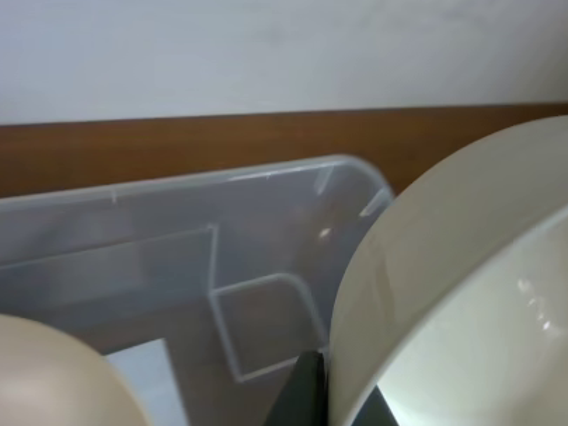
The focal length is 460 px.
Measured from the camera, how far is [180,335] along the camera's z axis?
33.2cm

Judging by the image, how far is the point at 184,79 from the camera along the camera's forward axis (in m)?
0.42

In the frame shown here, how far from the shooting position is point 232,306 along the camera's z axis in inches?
13.85

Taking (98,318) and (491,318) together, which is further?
(98,318)

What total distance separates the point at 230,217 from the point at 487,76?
439mm

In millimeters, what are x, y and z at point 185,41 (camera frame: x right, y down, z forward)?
(-80, -141, 385)

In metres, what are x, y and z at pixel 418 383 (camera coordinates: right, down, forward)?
(0.036, 0.046, 0.119)

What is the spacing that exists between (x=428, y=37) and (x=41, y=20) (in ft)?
1.15

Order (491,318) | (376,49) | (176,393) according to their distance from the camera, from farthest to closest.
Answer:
1. (376,49)
2. (176,393)
3. (491,318)

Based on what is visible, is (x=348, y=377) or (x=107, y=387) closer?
(x=348, y=377)

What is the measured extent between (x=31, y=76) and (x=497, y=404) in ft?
1.27

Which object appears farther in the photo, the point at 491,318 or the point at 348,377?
the point at 491,318

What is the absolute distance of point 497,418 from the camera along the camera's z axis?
12.8 cm

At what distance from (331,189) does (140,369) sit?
174 mm

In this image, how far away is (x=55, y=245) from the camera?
9.29 inches

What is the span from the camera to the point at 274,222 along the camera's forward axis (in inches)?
11.53

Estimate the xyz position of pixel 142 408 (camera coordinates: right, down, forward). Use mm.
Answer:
(-72, 100, 242)

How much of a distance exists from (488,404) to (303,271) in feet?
0.80

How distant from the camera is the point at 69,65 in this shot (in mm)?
371

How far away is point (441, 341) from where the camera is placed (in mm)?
115

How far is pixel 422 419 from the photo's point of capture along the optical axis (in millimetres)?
123

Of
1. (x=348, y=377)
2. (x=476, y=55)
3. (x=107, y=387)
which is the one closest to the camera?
(x=348, y=377)

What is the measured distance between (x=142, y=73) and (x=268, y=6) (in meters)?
0.12
